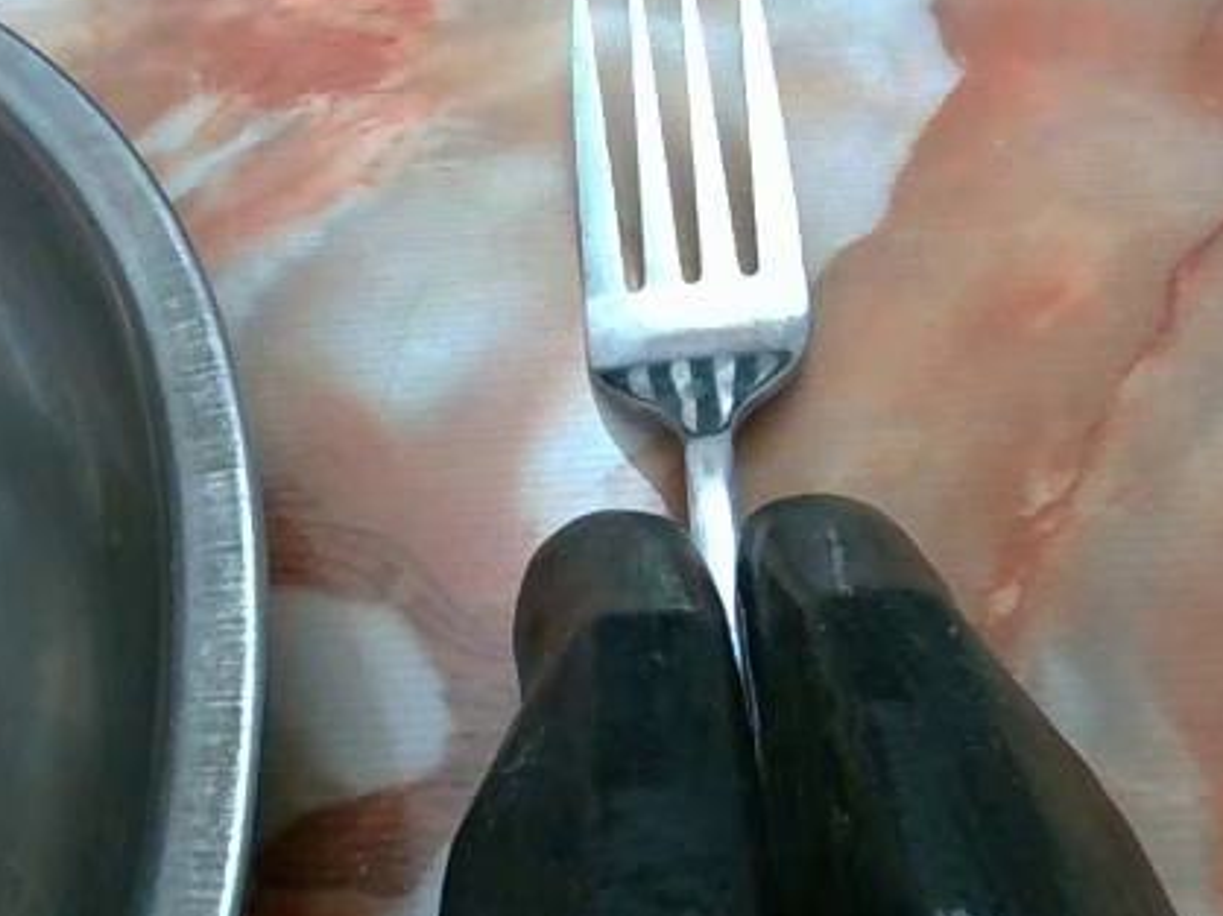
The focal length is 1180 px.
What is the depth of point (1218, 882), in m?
0.09
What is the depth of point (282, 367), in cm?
12.7
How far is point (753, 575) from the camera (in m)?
0.10
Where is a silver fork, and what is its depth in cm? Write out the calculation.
Pixel: (691, 349)
Edge pixels: (587, 310), (806, 297)
Size in pixels = sqrt((806 - 587)^2 + (310 - 297)^2) = 219 px
Actual size: about 2.4 cm
Depth = focal length * actual size / size in pixels = 1180 * 2.4 / 219 = 12.9 cm
